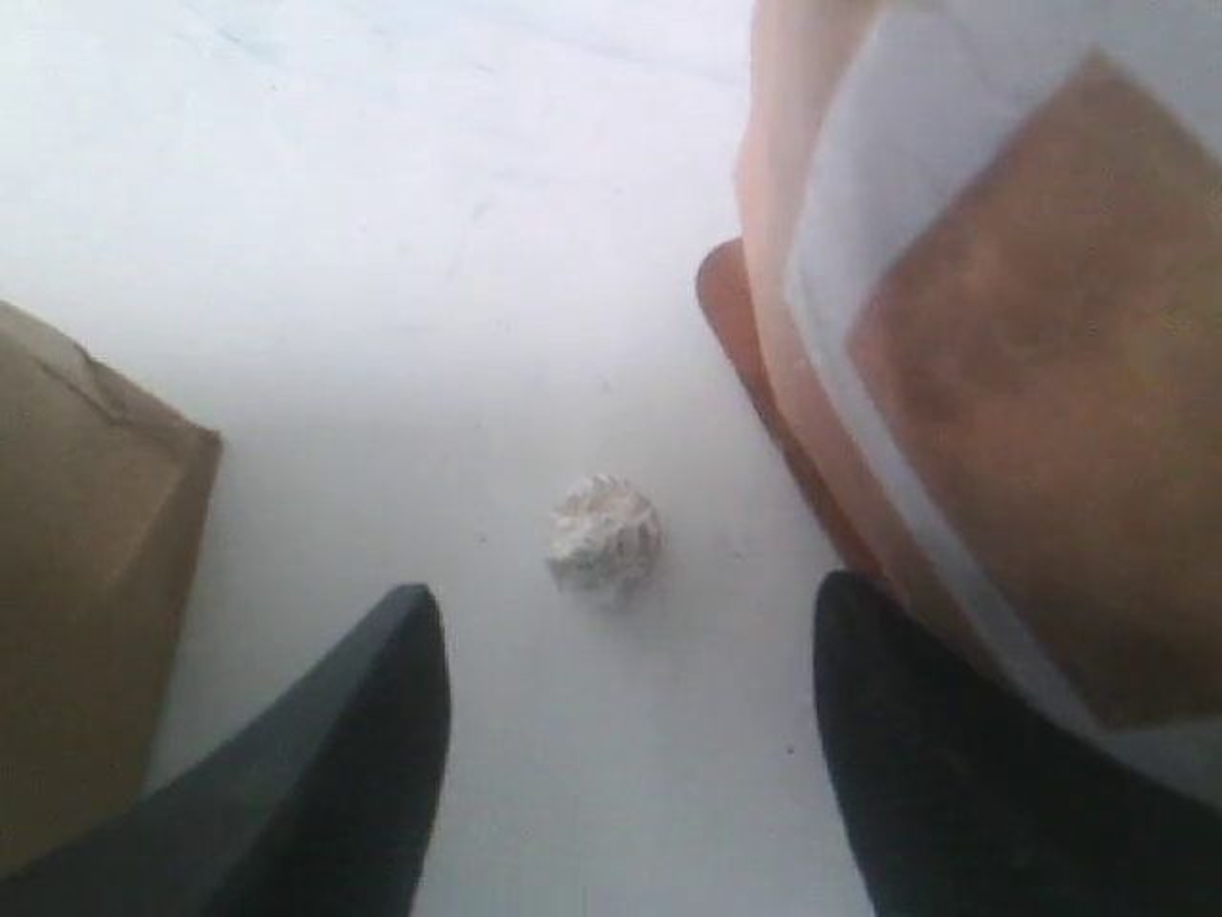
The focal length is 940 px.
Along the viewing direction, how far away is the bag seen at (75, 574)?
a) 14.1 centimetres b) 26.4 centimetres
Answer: a)
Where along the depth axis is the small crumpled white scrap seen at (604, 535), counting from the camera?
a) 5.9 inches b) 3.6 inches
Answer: a)
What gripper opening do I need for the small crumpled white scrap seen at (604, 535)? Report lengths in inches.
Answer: 0.7 inches
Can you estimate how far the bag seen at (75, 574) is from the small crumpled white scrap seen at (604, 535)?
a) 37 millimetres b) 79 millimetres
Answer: b)
